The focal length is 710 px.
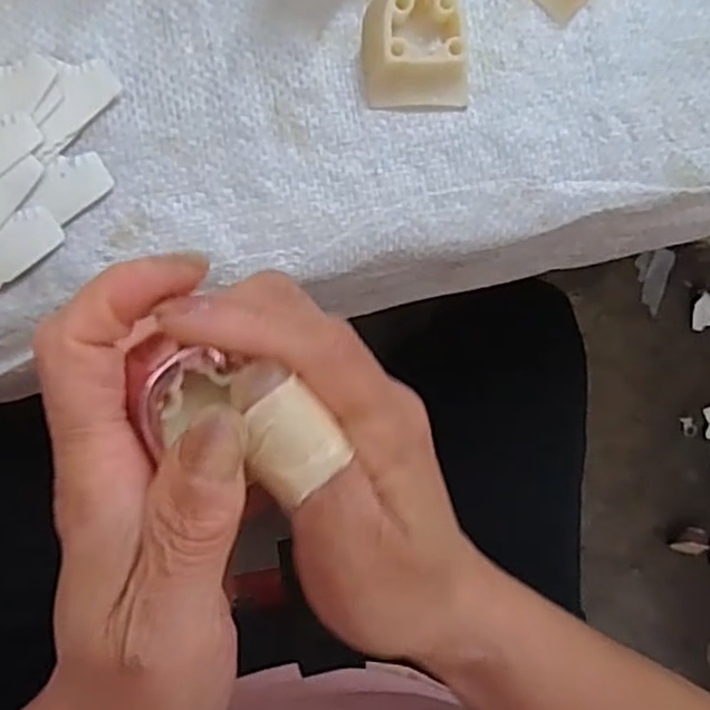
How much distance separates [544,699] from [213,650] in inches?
4.41

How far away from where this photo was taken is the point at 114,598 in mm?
156

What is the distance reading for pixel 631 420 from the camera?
1068 millimetres

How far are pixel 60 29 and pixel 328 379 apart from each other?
0.560 ft

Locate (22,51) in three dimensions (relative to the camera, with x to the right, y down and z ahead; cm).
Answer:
(-11.6, -10.6, 23.9)

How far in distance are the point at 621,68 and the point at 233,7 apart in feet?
0.497

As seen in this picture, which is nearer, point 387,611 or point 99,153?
point 387,611

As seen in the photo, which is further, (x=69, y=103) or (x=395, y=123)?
(x=395, y=123)

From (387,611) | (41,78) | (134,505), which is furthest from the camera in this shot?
(41,78)

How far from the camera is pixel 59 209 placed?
23.7 centimetres

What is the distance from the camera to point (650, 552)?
1077mm

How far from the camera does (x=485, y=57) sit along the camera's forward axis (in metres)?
0.271

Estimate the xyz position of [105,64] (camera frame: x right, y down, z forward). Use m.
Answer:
(-0.088, -0.103, 0.244)

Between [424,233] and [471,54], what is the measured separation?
7.2 centimetres

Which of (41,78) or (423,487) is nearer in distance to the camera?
(423,487)

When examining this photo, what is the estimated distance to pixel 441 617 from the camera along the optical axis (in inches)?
7.91

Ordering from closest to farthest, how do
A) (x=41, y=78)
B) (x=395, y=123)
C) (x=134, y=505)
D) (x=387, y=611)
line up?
(x=134, y=505) < (x=387, y=611) < (x=41, y=78) < (x=395, y=123)

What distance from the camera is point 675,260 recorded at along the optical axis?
1.066 m

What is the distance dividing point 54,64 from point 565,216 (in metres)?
0.196

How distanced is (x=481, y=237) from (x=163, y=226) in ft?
0.391

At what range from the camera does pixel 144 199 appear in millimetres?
247

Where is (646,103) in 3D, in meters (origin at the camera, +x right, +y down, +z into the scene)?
(0.114, -0.100, 0.284)

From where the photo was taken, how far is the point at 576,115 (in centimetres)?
27.9
